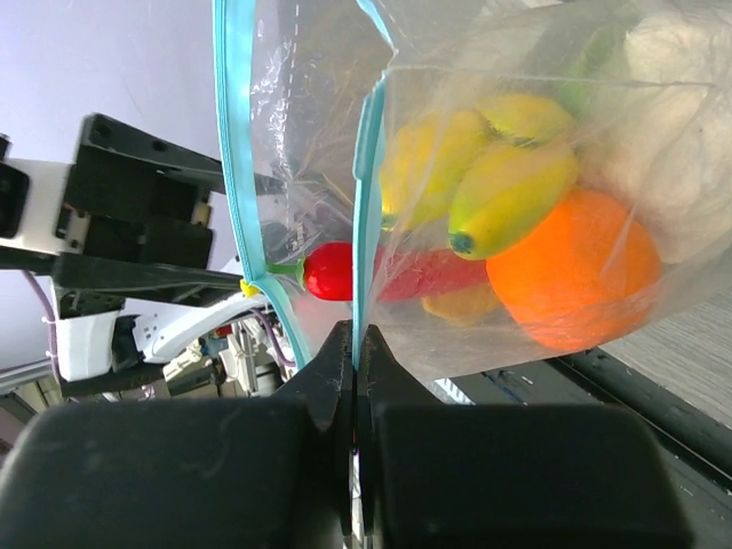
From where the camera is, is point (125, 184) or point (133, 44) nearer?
point (125, 184)

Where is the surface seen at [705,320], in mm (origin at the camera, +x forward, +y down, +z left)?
(262, 28, -200)

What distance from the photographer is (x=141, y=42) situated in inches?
26.06

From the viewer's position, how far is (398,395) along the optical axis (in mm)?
83

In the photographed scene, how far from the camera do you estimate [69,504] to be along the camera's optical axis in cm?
3.0

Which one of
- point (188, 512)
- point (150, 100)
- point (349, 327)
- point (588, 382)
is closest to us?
point (188, 512)

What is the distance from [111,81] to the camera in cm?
66.5

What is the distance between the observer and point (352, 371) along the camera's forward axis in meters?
0.10

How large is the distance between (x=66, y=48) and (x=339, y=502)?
2.551ft

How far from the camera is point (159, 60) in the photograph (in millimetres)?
683

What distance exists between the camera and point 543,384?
0.39m

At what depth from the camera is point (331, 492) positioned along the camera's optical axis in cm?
6.2

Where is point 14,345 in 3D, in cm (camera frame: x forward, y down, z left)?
(90.9, 14.8, 72.5)

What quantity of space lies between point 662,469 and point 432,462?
1.7 cm

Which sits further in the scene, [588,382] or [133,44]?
[133,44]

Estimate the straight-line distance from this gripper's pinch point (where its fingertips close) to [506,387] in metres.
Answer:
0.33

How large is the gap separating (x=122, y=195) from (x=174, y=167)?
0.04 m

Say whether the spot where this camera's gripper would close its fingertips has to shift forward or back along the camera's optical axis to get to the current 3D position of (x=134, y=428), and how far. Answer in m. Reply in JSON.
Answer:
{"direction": "back", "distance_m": 0.116}

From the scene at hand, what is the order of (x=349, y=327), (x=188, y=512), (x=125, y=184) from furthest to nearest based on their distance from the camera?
1. (x=125, y=184)
2. (x=349, y=327)
3. (x=188, y=512)

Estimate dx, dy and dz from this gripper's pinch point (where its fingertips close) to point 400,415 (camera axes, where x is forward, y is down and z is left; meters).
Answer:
(-0.112, -0.006, -0.006)

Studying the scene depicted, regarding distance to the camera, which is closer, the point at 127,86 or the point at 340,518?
the point at 340,518

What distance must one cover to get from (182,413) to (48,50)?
78.7 cm

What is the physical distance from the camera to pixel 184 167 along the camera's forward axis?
0.28 metres

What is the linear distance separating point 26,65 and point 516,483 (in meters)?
0.81

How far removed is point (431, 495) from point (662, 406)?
0.35 metres

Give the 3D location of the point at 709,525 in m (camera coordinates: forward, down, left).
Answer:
(0.290, 0.164, -0.223)

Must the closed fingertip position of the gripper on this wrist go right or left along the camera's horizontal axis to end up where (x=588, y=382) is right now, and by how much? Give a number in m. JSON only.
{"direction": "right", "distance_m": 0.180}
